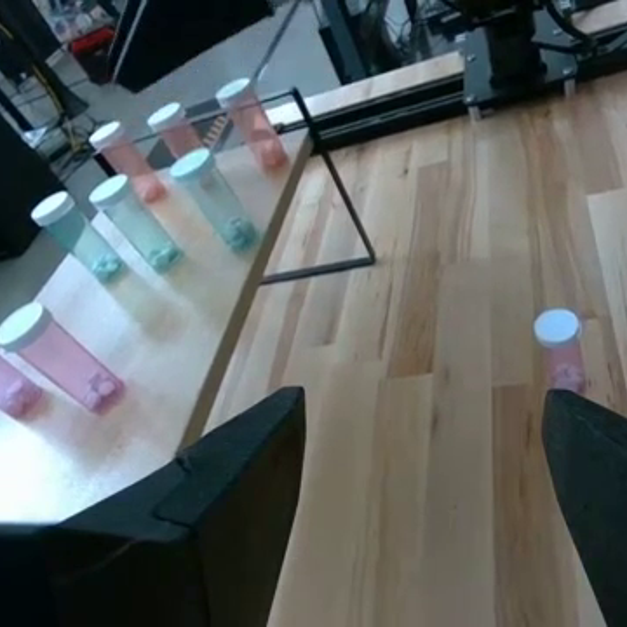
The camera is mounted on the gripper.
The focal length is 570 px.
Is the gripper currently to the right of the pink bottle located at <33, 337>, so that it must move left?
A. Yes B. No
A.
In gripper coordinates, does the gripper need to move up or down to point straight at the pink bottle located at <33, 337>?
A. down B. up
A.
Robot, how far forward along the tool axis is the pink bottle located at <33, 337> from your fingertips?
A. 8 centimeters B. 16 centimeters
B.
